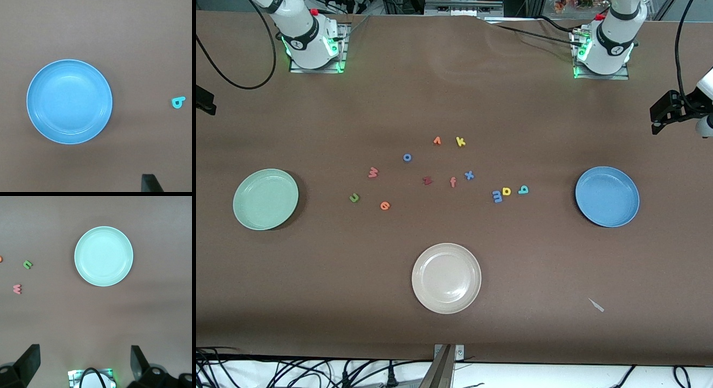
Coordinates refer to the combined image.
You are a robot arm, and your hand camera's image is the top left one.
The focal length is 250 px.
0.3 m wide hole, the blue plate located at (69,101) pass or not
Yes or no?
=> yes
what depth is the blue plate located at (69,101) at
In m, please. Leave out the unit.
=> 0.598
